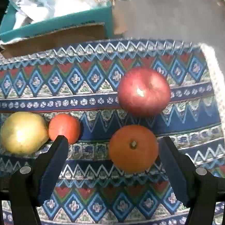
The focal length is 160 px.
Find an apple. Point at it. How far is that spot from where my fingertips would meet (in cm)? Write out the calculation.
Where the fingertips would meet: pixel (114, 142), depth ≈ 12.9 cm
Apple: pixel (145, 95), depth ≈ 19.3 cm
Forward = object depth - fingertip depth = 19.3 - 12.9 = 6.4 cm
Right of the fingertips ≈ 3.8 cm
Down from the fingertips ≈ -4.0 cm
Total distance = sqrt(forward^2 + right^2 + down^2) = sqrt(6.4^2 + 3.8^2 + (-4.0)^2) = 8.4 cm
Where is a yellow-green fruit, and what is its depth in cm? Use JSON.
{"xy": [23, 133], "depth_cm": 18.6}
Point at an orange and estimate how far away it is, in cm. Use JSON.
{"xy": [133, 149], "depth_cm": 17.8}
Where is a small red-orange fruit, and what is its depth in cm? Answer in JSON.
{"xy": [64, 128], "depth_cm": 20.4}
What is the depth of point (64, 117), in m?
0.211
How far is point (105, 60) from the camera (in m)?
0.274
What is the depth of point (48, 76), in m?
0.267
